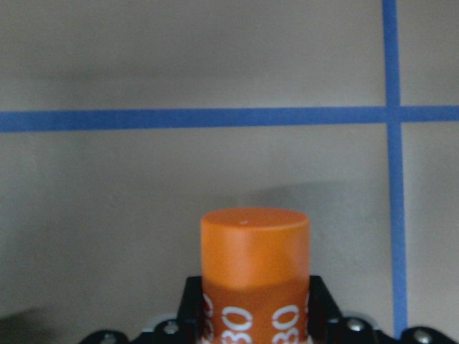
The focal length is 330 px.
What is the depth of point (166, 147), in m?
0.18
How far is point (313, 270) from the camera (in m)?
0.20
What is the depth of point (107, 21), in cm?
16.8
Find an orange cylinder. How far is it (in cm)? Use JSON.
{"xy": [254, 247], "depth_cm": 13.0}
